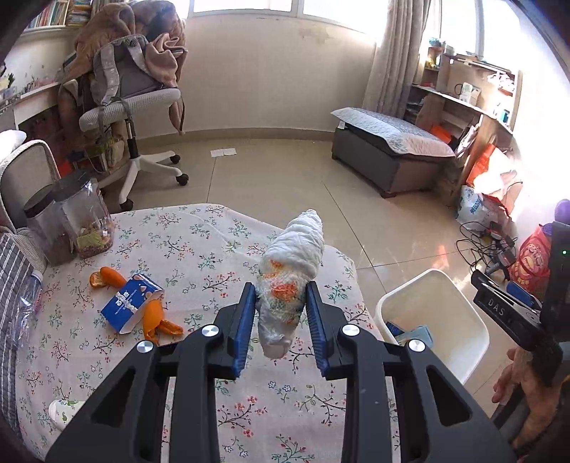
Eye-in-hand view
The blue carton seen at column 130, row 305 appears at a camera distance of 257 millimetres.
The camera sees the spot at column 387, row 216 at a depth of 976 millimetres.
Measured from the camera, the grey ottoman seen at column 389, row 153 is 964 millimetres away.
